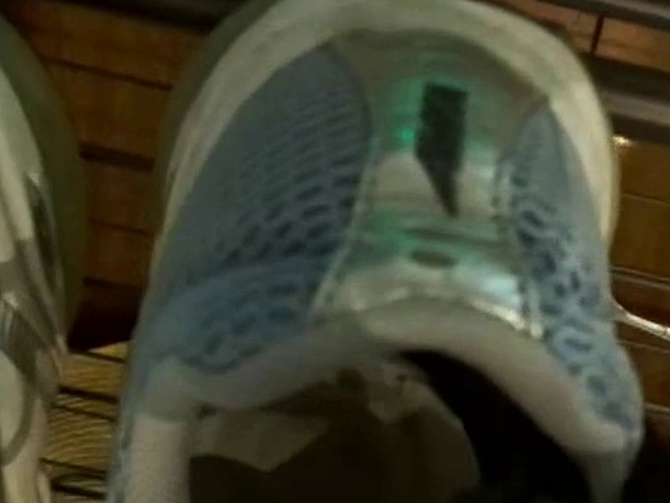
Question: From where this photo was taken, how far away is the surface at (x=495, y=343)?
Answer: I'd estimate 129 mm.

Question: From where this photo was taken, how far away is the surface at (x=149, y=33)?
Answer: I'd estimate 542 mm.

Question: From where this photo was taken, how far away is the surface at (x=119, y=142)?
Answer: I'd estimate 562 mm.

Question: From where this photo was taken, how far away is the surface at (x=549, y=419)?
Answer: I'd estimate 134 mm.

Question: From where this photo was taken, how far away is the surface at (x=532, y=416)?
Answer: I'd estimate 137 mm.

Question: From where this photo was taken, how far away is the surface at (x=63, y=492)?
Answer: I'd estimate 560 mm.

